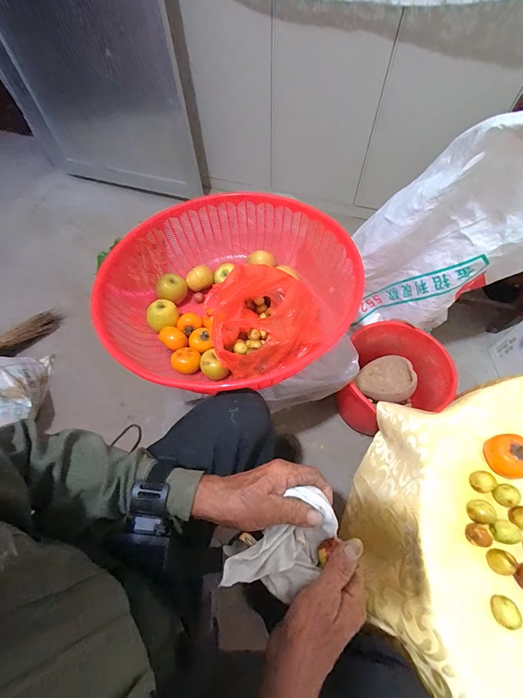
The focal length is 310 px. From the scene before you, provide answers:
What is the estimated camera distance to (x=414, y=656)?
0.406 metres

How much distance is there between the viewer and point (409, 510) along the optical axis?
17.88 inches

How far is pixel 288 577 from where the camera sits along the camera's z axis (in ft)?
1.009

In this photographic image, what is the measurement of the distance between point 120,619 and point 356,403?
761mm

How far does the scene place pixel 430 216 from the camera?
24.24 inches

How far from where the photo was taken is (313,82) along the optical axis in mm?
1070

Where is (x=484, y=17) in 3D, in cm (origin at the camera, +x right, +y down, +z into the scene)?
(62.9, -93.5, 86.5)

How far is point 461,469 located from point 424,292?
1.344 feet

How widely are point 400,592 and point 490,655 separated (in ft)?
0.335

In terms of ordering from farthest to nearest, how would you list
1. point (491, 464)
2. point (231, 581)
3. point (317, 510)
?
point (491, 464), point (317, 510), point (231, 581)

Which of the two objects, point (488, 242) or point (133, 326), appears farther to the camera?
point (133, 326)

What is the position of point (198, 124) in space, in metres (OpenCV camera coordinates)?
(-0.263, -0.942, 1.289)

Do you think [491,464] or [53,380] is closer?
[491,464]

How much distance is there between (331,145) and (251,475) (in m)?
1.432

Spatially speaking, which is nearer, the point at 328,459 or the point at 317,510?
the point at 317,510

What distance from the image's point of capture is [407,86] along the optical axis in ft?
3.622

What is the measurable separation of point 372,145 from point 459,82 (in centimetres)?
31.5

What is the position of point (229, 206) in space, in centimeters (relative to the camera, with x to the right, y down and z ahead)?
(-8.6, -37.9, 81.5)

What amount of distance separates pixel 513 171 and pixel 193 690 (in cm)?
80.3

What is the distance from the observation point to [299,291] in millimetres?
657

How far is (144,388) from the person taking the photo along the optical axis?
4.419ft

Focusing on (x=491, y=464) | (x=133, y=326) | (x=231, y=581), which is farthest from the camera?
(x=133, y=326)

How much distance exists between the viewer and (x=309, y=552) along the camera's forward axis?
0.323 metres
